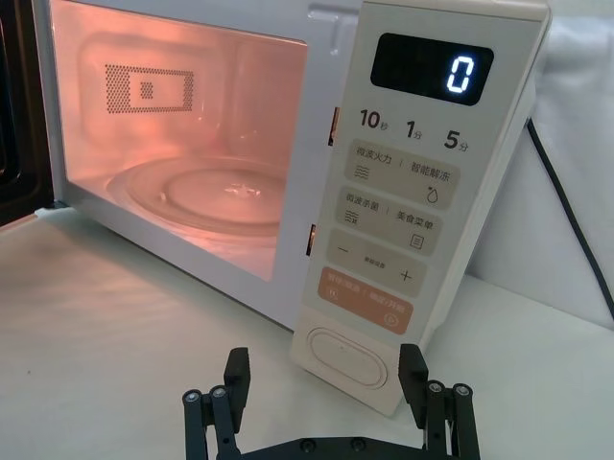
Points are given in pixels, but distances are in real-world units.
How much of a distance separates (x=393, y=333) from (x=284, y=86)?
44.5cm

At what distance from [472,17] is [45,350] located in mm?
322

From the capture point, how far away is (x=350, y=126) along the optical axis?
0.200 m

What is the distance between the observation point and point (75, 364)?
0.831ft

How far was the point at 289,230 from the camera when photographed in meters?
0.242

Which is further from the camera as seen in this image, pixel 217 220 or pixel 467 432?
pixel 217 220

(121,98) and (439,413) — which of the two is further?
(121,98)

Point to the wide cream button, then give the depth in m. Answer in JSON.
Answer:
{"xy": [347, 357], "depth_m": 0.246}

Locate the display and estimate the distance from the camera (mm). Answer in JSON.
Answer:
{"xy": [432, 70], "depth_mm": 172}

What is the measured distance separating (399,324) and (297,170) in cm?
10.9

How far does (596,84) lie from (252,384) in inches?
16.84

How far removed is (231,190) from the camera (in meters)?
0.467

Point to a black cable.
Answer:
(566, 212)

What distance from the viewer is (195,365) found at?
0.272 meters

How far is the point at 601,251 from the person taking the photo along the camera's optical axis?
1.346 feet

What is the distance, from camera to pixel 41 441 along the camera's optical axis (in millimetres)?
203

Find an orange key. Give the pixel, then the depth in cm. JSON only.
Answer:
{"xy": [365, 296], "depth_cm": 22.5}

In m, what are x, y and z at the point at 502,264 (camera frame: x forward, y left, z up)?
(0.474, -0.242, -0.035)

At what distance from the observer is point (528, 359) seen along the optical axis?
0.350m

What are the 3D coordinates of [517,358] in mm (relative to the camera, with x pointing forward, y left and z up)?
(349, -193, -115)

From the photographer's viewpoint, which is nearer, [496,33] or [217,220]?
[496,33]
